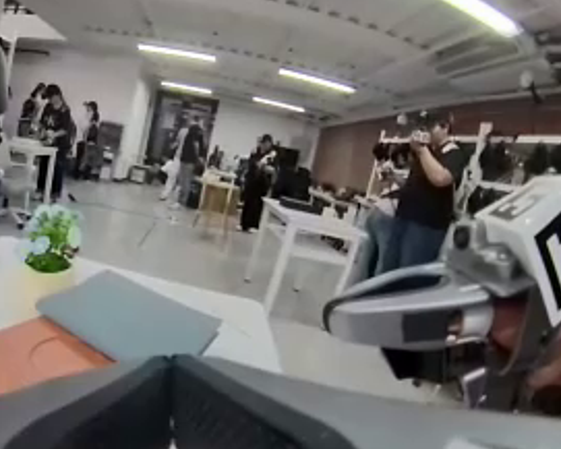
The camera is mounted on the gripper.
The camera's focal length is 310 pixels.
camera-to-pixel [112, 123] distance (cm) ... 447
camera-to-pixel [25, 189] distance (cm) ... 225
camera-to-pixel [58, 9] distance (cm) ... 313
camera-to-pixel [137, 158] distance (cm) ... 492
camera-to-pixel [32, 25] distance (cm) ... 352
